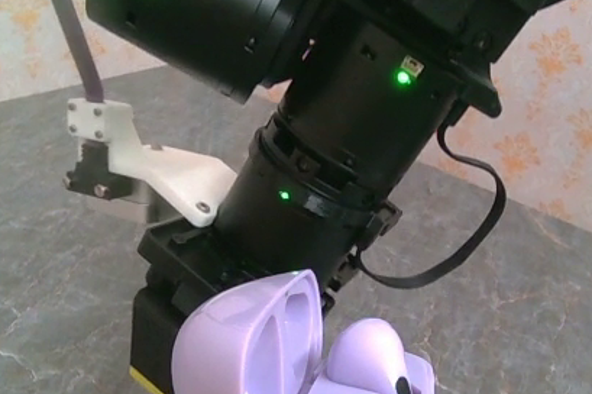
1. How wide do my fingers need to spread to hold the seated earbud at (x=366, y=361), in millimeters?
Around 12 mm
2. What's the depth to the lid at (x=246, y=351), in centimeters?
Around 7.0 cm
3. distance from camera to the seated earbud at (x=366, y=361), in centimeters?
Around 9.1 cm
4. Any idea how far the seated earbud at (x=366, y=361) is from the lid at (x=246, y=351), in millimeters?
Around 27 mm
